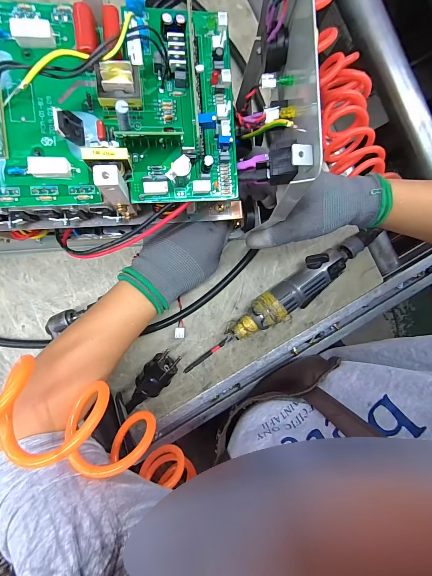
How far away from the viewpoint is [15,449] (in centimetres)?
18.3

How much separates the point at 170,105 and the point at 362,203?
0.192 metres

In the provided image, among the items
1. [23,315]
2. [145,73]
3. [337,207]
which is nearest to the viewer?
[145,73]

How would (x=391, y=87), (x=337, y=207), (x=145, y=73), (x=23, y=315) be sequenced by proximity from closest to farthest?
(x=145, y=73) < (x=337, y=207) < (x=23, y=315) < (x=391, y=87)

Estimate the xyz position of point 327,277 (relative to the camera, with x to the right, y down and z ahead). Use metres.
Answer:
(0.145, -0.013, 0.367)

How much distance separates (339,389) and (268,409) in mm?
76

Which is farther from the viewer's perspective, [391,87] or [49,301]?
[391,87]

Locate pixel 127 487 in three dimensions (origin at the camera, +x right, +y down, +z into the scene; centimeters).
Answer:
(-7.1, 15.9, 22.4)

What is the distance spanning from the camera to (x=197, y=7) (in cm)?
35.8

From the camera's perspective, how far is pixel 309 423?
26.8 centimetres

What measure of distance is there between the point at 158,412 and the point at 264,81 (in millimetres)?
393

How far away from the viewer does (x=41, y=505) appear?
200 millimetres

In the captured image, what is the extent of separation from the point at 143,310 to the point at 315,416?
193mm

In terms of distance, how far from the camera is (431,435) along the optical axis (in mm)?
200

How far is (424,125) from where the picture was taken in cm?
43.0

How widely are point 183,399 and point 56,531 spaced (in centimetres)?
21.4

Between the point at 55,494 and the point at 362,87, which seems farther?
the point at 362,87

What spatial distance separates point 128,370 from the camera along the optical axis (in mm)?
386

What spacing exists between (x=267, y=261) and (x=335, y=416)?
0.215 m

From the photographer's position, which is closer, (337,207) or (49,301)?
(337,207)

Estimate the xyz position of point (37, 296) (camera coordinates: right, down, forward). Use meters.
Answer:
(-0.233, 0.012, 0.366)

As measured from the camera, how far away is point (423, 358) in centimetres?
27.2

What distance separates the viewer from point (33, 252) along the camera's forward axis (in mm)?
360
